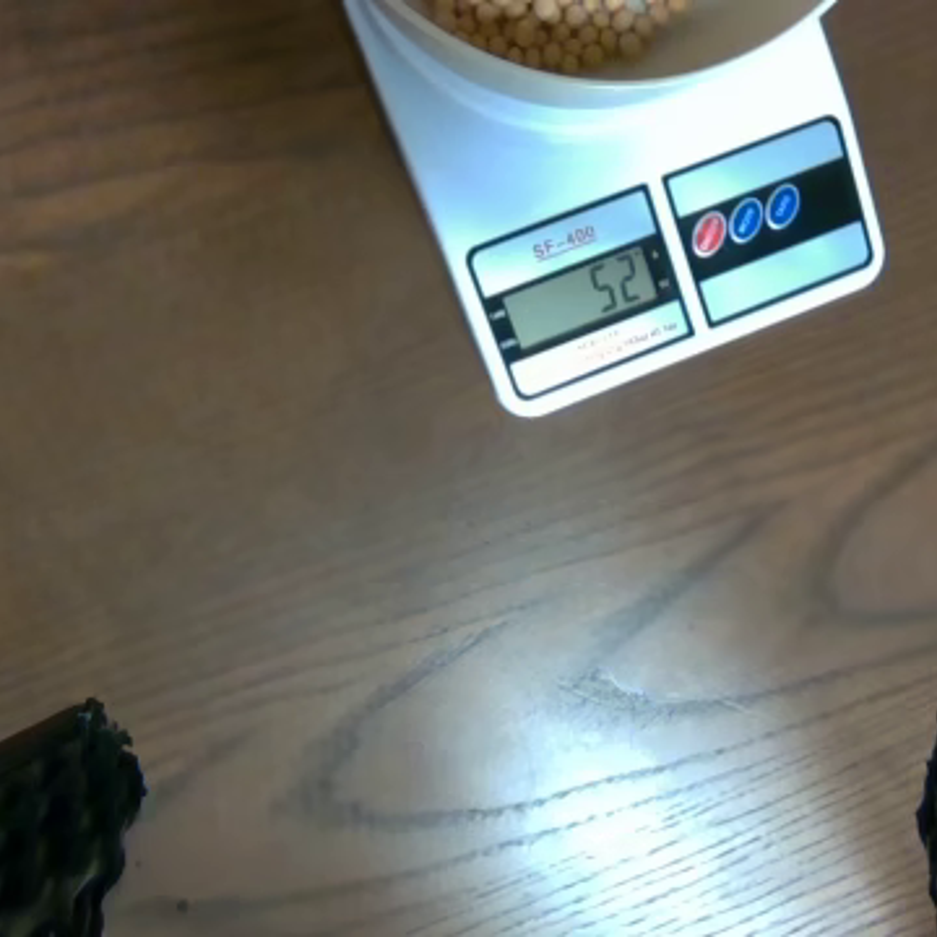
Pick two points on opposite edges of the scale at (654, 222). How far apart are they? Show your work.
Physical size ≈ 15.0 cm
Opposite edges: (428, 214), (831, 58)
Size in the image = √((831 − 428)² + (214 − 58)²) = 432 px
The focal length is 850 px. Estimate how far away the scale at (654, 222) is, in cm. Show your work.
Distance = focal length × physical size ÷ size in the image = 850 × 15.0 ÷ 432 = 29.5 cm
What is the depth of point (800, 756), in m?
0.33
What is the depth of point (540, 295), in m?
0.29
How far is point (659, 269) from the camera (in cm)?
29.5
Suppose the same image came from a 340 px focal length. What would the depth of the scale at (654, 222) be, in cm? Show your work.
Distance = focal length × physical size ÷ size in the image = 340 × 15.0 ÷ 432 = 11.8 cm
